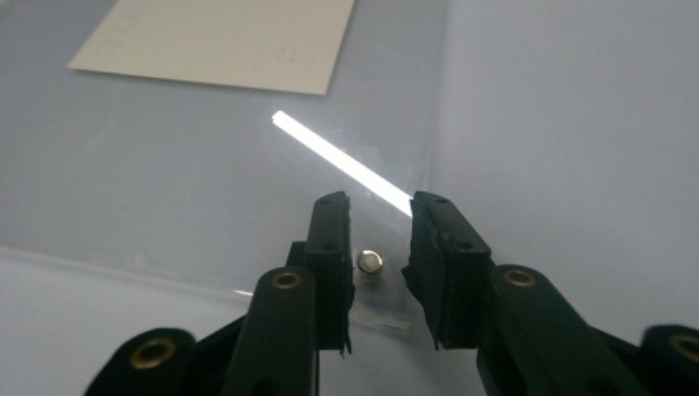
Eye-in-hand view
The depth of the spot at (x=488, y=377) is 6.8 centimeters.
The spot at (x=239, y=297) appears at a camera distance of 12.4 centimeters.
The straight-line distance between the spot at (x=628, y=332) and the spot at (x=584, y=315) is 1.3 centimeters.
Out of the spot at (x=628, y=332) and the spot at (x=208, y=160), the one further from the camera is the spot at (x=208, y=160).
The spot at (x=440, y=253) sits 7.5 centimeters from the camera.
